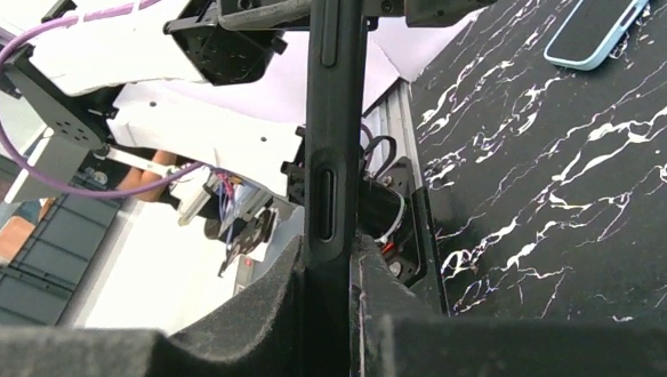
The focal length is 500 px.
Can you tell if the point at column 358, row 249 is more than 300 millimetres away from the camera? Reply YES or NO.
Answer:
NO
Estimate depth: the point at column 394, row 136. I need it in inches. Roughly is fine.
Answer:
About 28 inches
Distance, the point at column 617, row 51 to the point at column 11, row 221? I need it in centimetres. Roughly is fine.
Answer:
About 255 centimetres
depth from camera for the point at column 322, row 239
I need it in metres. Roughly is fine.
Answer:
About 0.12 metres
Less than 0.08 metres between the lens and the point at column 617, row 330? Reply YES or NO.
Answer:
YES
